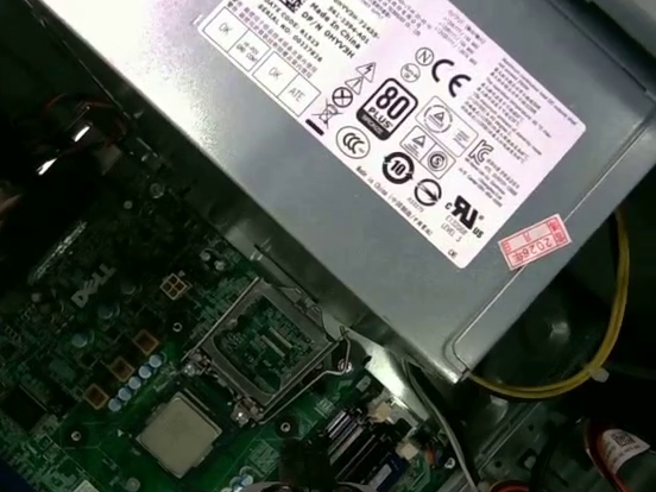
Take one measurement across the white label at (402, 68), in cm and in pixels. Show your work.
True size ≈ 4.2 cm
Endpoints: (330, 149), (456, 10)
Apparent size = √((456 - 330)² + (149 - 10)²) = 188 px
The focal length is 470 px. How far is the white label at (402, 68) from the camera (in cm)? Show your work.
Distance = focal length · true size / apparent size = 470 · 4.2 / 188 = 10.5 cm
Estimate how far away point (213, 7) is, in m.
0.101
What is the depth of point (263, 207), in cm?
10.1
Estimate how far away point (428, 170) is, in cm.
10.1
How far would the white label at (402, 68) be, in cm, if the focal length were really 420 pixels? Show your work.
Distance = focal length · true size / apparent size = 420 · 4.2 / 188 = 9.4 cm
